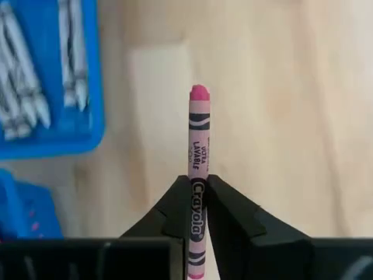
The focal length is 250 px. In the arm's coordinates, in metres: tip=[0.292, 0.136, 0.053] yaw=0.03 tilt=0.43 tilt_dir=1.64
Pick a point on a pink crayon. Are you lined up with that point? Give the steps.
Pink crayon: pixel (197, 148)
Going straight down, the gripper lands at: (194, 175)
Gap right in the picture ≈ -0.003 m
Gap up in the picture ≈ 0.015 m
Picture right, in the arm's axes = (cos(yaw), sin(yaw)) = (cos(0.03), sin(0.03)) = (1.000, 0.030)
Picture up, in the arm's axes = (-sin(yaw), cos(yaw)) = (-0.030, 1.000)
Move = gap right × picture right + gap up × picture up = -0.003 × (1.000, 0.030) + 0.015 × (-0.030, 1.000) = (-0.003, 0.015) m
Goal = tip + move = (0.292, 0.136) + (-0.003, 0.015) = (0.289, 0.151) m
Length of the move = √((-0.003)² + 0.015²) = 0.015 m
Lined up (within 0.02 m)? 0.015 < 0.02, so yes
